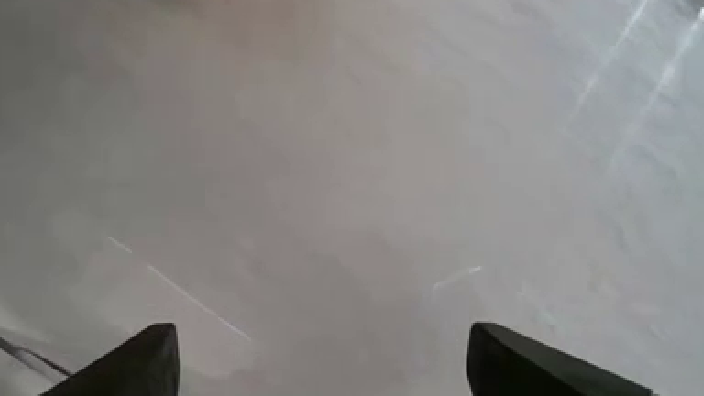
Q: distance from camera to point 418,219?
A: 31.3 cm.
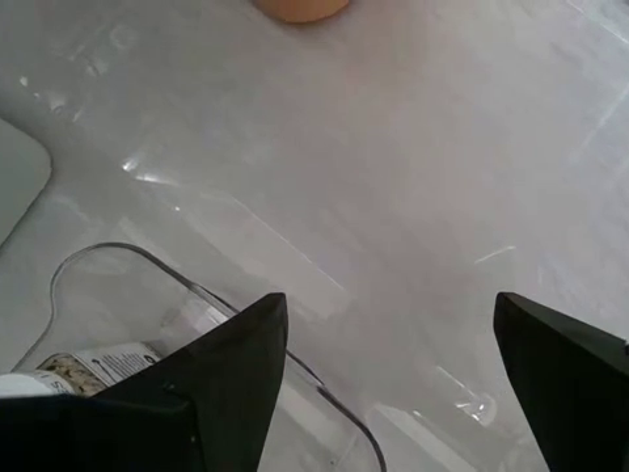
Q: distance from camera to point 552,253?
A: 28.2 cm.
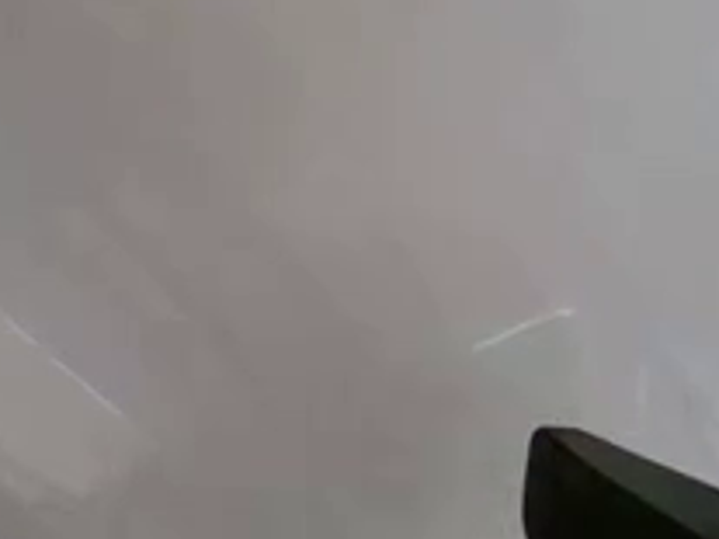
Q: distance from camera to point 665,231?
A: 32.0 cm.
